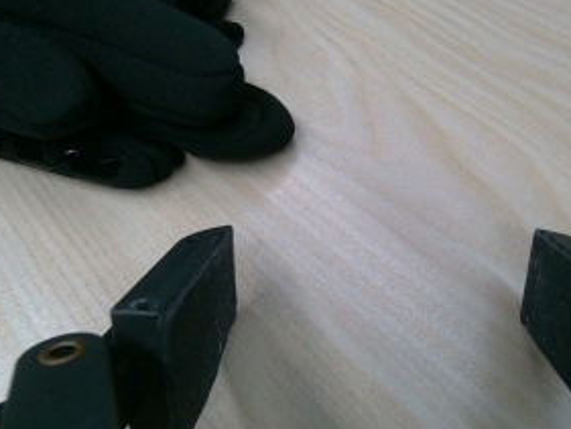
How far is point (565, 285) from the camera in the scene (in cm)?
7.2

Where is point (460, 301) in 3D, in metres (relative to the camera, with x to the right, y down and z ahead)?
(0.043, 0.021, 0.103)

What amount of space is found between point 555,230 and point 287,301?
0.241 ft

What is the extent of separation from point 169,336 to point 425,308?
0.065 m

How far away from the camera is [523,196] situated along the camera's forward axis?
0.116 metres

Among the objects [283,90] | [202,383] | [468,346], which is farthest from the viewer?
[283,90]

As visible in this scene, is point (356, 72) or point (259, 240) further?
point (356, 72)

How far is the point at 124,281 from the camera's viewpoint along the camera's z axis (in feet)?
0.378

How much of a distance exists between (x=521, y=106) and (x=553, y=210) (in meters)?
0.039

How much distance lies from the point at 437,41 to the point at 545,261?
0.101 meters

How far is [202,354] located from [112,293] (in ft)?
0.163

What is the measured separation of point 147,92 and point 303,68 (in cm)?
5.4

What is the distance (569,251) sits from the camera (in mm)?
73

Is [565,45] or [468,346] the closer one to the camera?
[468,346]

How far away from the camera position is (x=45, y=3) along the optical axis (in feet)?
0.390

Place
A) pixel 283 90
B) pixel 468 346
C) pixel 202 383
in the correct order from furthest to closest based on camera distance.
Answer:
pixel 283 90
pixel 468 346
pixel 202 383

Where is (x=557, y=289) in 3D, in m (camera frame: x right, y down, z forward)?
(0.049, 0.014, 0.074)

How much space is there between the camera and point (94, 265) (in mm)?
118

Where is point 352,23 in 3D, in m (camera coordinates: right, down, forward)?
(0.025, -0.069, 0.160)

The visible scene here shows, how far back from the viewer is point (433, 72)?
14.4 cm

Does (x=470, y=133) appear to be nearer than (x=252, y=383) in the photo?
No

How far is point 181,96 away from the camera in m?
0.119

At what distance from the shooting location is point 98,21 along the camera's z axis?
4.67 inches
